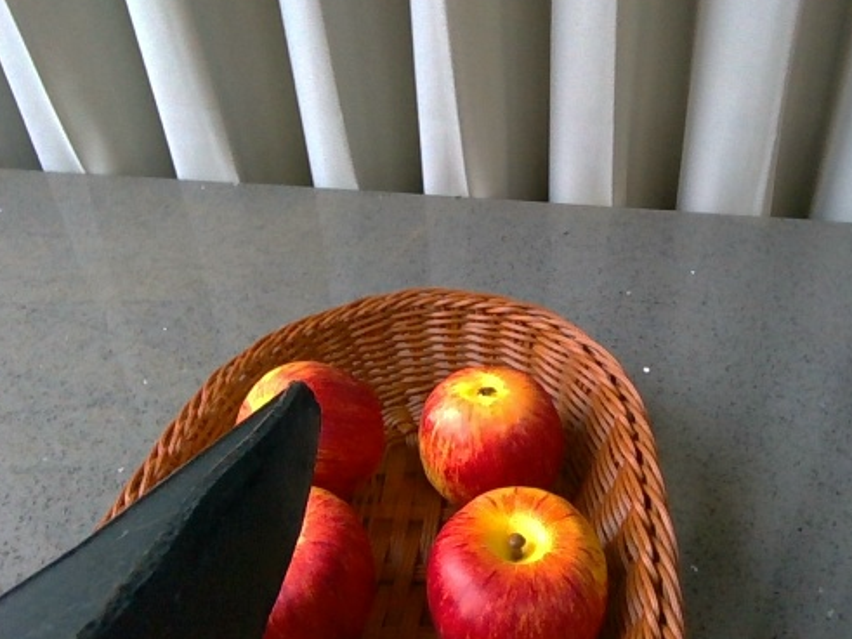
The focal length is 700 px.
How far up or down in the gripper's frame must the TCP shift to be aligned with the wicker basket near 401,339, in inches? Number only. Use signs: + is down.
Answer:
7.3
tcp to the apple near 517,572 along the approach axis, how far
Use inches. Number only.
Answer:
3.3
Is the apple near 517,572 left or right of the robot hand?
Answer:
left
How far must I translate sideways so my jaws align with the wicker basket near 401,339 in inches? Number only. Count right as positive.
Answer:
-3.4
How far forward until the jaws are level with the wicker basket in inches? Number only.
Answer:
10.6
